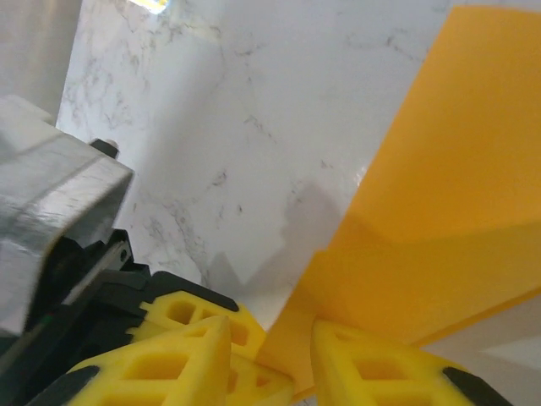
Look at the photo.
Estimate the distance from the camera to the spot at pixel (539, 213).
Roughly 8.4 centimeters

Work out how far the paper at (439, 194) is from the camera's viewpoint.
Roughly 10.1 centimeters

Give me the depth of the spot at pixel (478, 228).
Roughly 9.4 centimeters

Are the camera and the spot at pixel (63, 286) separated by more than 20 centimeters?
No

